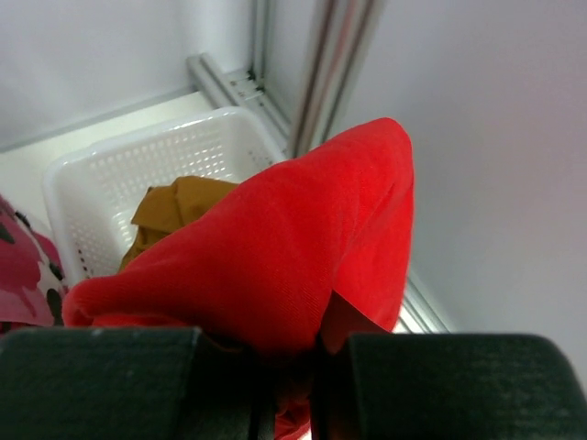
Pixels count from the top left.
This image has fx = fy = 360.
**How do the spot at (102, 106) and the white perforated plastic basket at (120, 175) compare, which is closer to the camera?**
The white perforated plastic basket at (120, 175)

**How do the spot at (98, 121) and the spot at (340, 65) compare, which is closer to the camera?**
The spot at (340, 65)

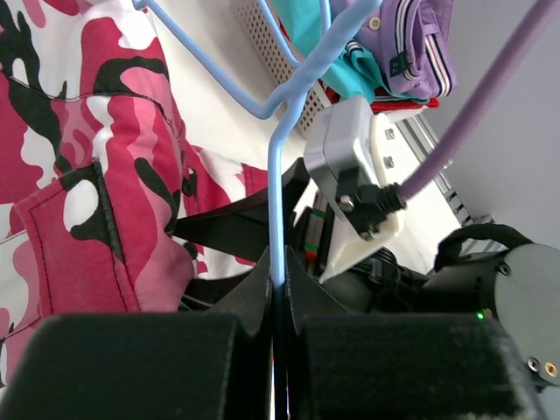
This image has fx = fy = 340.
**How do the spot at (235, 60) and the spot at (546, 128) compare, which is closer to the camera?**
The spot at (235, 60)

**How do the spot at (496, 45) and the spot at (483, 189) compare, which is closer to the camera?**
The spot at (496, 45)

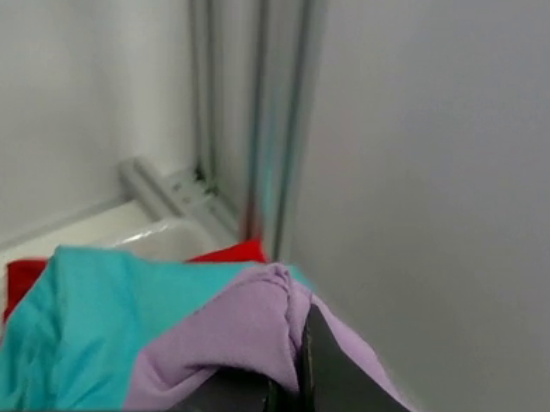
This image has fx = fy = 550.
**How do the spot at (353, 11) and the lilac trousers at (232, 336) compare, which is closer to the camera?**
The lilac trousers at (232, 336)

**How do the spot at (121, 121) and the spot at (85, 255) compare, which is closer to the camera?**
The spot at (85, 255)

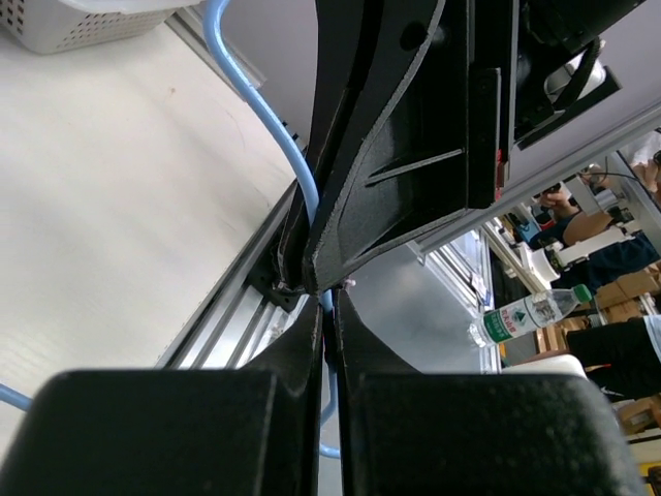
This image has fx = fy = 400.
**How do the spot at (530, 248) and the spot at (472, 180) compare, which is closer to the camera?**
The spot at (472, 180)

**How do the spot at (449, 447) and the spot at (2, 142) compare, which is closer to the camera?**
The spot at (449, 447)

